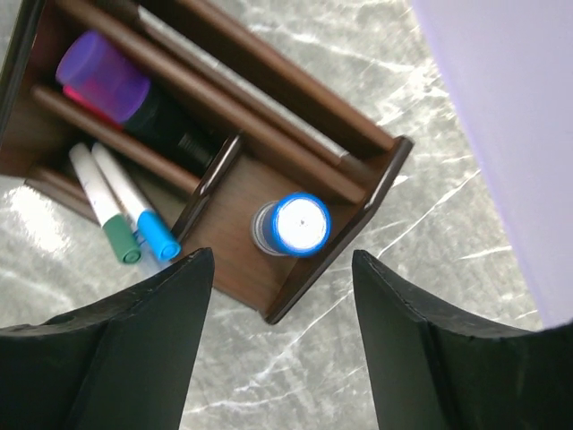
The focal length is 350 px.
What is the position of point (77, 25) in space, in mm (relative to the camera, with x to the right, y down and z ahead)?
(-100, -87, 162)

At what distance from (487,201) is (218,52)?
314 mm

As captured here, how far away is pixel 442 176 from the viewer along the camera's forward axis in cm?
35.5

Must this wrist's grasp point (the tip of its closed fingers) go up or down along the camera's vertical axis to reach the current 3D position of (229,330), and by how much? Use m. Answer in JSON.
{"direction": "down", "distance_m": 0.083}

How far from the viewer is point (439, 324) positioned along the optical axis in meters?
0.071

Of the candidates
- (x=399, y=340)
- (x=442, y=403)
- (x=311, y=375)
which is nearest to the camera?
(x=442, y=403)

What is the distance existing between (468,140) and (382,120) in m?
0.100

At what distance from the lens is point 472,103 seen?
13.53 inches

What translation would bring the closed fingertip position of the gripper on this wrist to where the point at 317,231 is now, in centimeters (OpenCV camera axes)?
(1.6, -1.0, 0.4)

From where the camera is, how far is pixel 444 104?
355 mm

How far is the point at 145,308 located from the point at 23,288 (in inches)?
9.76

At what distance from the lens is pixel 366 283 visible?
0.396ft

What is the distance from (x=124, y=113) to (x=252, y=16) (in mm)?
187

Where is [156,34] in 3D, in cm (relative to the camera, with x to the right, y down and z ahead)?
(-8.3, -10.9, 21.2)

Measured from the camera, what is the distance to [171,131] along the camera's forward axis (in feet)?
0.644

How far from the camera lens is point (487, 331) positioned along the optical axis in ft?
0.212

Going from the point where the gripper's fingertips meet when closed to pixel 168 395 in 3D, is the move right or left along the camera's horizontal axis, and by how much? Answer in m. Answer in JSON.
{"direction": "left", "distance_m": 0.030}

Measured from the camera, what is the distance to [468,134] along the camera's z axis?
36.1 centimetres

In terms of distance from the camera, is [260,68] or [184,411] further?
[184,411]

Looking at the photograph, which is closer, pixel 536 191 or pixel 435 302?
pixel 435 302

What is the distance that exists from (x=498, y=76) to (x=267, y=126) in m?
0.245

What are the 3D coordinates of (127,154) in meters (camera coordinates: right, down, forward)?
(-0.087, -0.031, 0.185)

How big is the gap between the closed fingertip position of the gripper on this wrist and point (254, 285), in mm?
79

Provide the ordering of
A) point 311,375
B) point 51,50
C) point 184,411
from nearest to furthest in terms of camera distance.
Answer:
point 51,50, point 184,411, point 311,375

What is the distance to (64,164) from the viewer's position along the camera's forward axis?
9.31 inches

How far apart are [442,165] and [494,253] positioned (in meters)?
0.113
